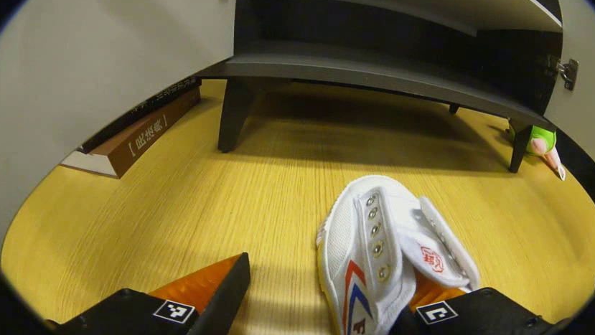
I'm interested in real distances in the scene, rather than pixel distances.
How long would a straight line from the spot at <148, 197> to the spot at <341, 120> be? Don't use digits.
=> Thirty-three centimetres
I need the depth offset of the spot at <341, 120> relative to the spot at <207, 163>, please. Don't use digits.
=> Eleven centimetres
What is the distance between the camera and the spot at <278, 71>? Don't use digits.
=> Twenty-three centimetres
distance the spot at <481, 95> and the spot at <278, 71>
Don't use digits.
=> Twenty-eight centimetres
